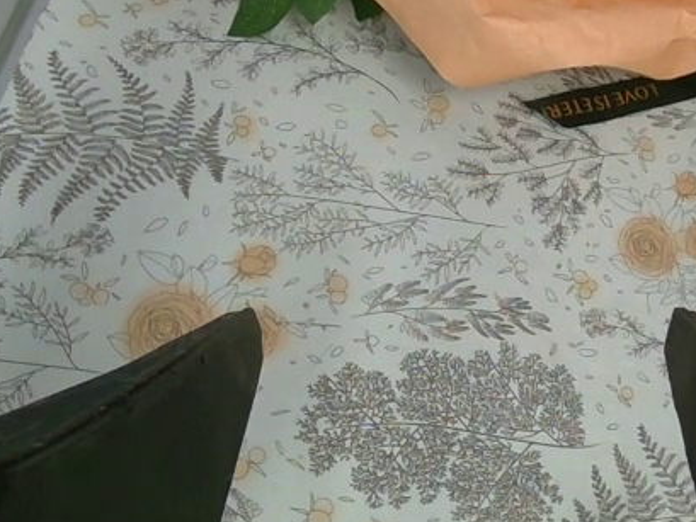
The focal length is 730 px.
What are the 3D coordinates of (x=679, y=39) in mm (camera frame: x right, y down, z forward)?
(196, -131, 404)

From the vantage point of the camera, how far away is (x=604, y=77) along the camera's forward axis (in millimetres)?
463

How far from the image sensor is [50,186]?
41.1cm

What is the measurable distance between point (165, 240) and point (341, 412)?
12.9cm

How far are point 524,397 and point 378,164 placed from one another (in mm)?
157

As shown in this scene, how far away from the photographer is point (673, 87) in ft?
1.526

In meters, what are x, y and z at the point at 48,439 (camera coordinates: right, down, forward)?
(-0.032, 0.019, 0.087)

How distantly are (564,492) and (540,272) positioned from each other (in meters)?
0.123

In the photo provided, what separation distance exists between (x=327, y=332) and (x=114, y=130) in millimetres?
161

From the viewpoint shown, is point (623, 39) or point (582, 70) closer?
point (623, 39)

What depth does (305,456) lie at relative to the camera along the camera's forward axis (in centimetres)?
37.9

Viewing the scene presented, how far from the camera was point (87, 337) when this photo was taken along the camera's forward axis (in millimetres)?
389

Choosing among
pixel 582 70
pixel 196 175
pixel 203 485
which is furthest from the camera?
pixel 582 70

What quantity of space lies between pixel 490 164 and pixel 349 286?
0.380 ft

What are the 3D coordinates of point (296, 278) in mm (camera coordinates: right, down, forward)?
(-26, 9, 406)

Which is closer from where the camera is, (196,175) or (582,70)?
(196,175)

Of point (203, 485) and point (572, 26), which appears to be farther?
point (572, 26)

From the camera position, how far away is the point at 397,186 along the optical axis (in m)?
0.427

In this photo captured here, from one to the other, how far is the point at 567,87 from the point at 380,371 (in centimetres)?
22.1

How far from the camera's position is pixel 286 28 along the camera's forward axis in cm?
45.2

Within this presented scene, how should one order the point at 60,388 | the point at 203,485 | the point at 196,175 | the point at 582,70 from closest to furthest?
the point at 203,485 → the point at 60,388 → the point at 196,175 → the point at 582,70

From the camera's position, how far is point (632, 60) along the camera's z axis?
0.402m

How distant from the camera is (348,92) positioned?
17.42 inches
